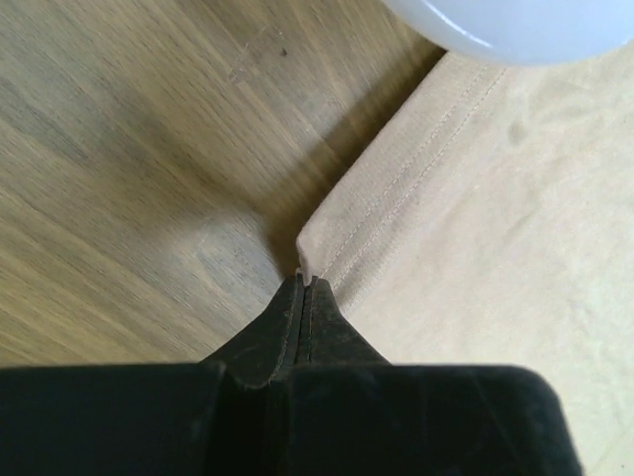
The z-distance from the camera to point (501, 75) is seventeen centimetres.
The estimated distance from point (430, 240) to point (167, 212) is twelve centimetres.
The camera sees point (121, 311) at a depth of seventeen centimetres.
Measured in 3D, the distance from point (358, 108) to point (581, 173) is thirteen centimetres.
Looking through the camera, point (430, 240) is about twenty centimetres away.
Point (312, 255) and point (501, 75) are eleven centimetres apart.
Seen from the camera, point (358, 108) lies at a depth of sixteen centimetres.
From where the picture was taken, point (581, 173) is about twenty-one centimetres away.
